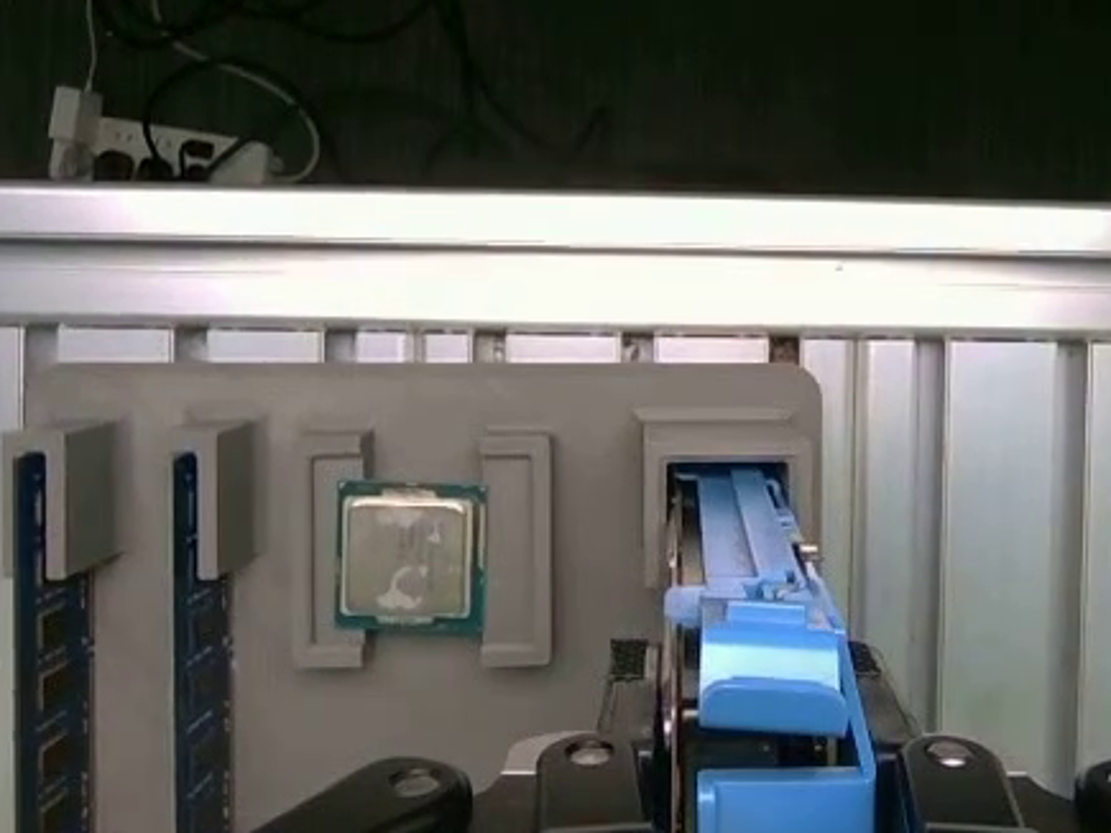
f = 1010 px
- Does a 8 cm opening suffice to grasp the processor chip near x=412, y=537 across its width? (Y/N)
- Y
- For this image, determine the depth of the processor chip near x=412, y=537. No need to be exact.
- 0.25 m
